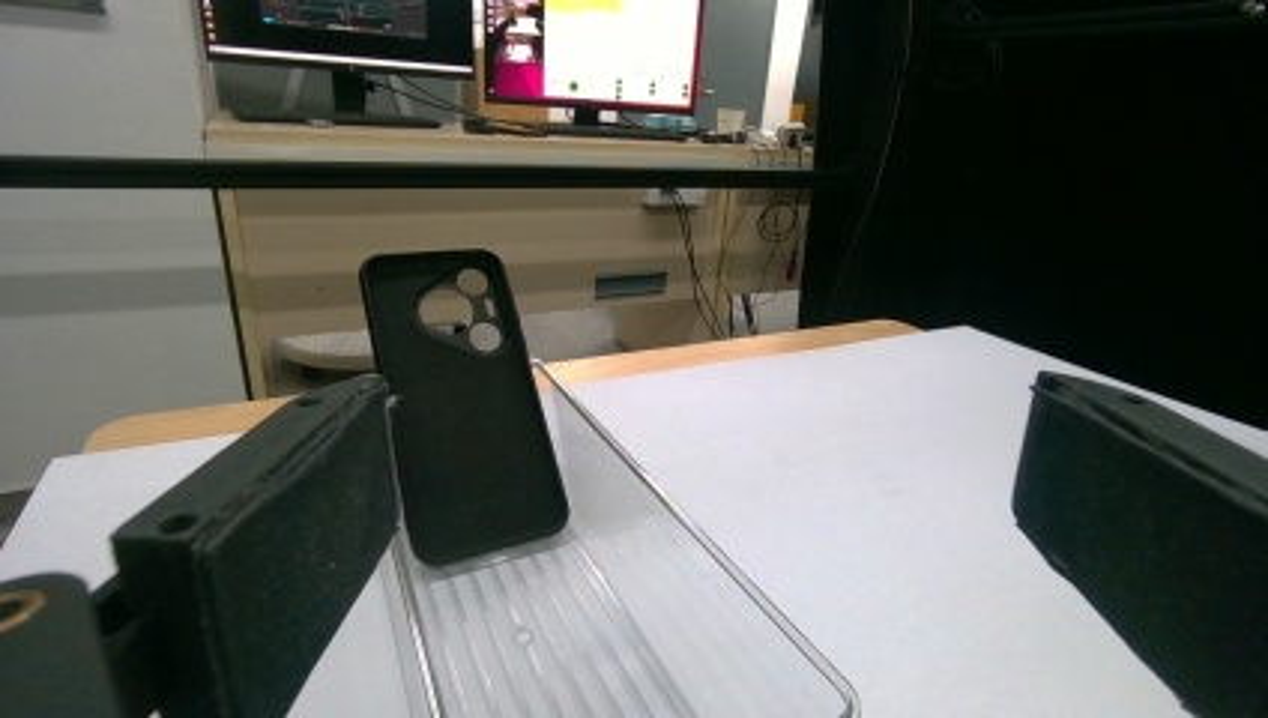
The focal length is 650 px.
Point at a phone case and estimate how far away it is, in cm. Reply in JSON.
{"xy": [476, 471], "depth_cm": 32.6}
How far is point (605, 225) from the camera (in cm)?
162.1
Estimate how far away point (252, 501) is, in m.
0.061
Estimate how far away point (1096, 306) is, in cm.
119.3
